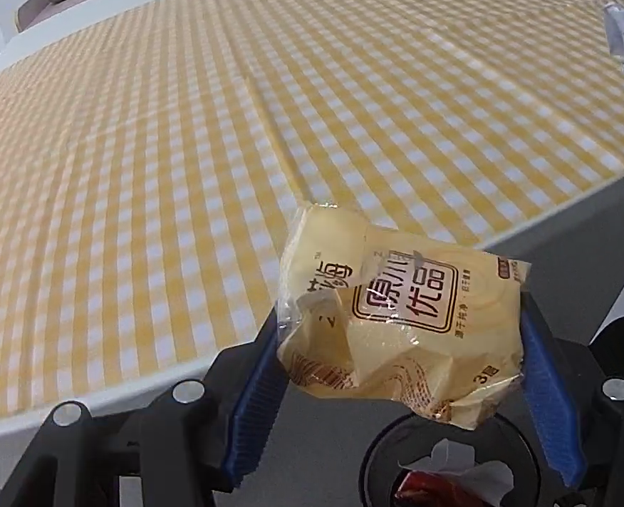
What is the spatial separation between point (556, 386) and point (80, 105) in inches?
19.99

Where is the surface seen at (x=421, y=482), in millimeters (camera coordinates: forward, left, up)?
(695, -171, -415)

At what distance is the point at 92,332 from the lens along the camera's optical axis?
0.22 m

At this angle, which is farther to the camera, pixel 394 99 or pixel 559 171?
pixel 394 99

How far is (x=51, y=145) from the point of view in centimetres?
37.7

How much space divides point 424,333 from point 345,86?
292 millimetres

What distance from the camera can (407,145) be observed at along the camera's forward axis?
0.914ft

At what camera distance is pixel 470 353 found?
96mm

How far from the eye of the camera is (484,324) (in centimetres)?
10.0

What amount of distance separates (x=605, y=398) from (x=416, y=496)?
74.3cm

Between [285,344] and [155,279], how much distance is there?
153 mm

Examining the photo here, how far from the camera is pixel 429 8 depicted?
1.495 ft

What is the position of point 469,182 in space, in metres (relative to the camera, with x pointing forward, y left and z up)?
(0.247, -0.093, 0.042)

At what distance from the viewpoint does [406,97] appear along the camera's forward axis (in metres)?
0.32

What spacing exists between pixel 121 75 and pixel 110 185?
9.25 inches

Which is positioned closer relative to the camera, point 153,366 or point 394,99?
point 153,366

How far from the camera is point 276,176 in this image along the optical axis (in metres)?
0.28

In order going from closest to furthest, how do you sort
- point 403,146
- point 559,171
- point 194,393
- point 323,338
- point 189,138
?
1. point 194,393
2. point 323,338
3. point 559,171
4. point 403,146
5. point 189,138

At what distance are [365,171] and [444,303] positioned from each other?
17.6 centimetres

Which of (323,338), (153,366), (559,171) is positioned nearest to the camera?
(323,338)

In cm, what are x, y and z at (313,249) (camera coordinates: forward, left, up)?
(11.8, 0.0, 0.1)

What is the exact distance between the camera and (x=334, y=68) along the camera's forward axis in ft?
1.23

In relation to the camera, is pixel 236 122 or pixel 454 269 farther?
pixel 236 122
